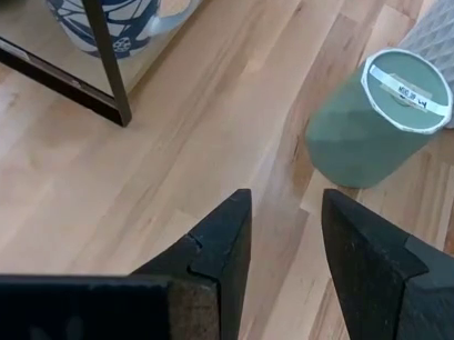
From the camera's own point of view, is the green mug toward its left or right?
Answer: Right
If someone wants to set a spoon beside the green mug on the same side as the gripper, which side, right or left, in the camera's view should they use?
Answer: Left
